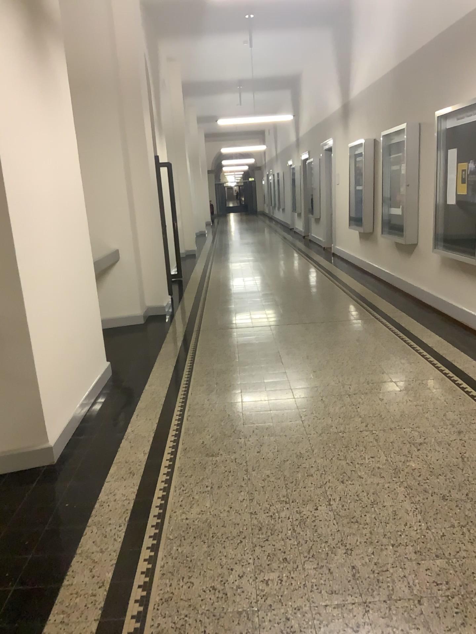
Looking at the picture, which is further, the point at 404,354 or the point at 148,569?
the point at 404,354

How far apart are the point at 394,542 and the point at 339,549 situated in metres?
0.24

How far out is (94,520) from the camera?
102 inches

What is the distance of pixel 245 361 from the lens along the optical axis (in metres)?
4.84

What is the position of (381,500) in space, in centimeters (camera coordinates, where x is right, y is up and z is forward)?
(71, -94, 261)

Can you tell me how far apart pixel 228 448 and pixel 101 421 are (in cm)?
104

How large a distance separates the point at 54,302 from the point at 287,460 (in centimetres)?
179

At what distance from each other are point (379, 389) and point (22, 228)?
272cm

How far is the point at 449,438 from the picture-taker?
3.16 m

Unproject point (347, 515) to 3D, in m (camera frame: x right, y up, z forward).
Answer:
(0.52, -0.97, 2.51)

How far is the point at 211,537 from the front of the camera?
2.40 metres

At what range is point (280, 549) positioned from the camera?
2.30 m

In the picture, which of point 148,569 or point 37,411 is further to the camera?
point 37,411

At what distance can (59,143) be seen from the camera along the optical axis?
12.3ft

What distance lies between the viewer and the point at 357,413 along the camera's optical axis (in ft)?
11.8

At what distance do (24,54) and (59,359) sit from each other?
1.92 m

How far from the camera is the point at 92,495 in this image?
9.22ft

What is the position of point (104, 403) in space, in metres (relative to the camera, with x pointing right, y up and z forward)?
(-1.02, -0.72, 4.07)

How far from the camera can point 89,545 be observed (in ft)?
7.88

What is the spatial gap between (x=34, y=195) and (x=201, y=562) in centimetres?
228

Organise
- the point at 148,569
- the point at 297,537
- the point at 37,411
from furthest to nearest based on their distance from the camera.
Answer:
the point at 37,411 > the point at 297,537 > the point at 148,569

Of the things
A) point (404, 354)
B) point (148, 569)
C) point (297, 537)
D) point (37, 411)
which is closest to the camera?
point (148, 569)

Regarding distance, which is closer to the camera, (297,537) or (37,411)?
(297,537)
